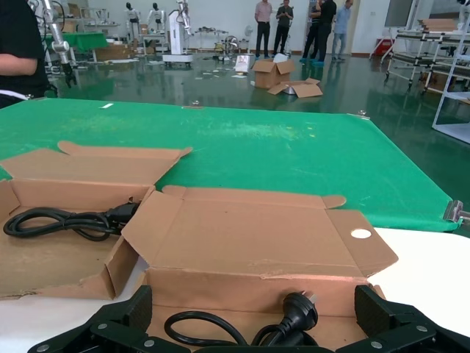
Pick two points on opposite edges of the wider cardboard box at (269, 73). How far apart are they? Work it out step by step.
Actual span ≈ 51.2 cm
Opposite edges: (255, 75), (291, 71)
Span in the image = √((291 - 255)² + (75 - 71)²) = 36 px
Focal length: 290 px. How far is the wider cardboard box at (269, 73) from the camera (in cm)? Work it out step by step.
Depth = focal length · actual span / span in the image = 290 · 51.2 / 36 = 412.4 cm
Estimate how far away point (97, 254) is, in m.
0.386
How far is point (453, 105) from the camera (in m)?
3.552
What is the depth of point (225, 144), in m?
0.704
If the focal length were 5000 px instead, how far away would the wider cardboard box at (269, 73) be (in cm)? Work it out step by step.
Depth = focal length · actual span / span in the image = 5000 · 51.2 / 36 = 7111.1 cm
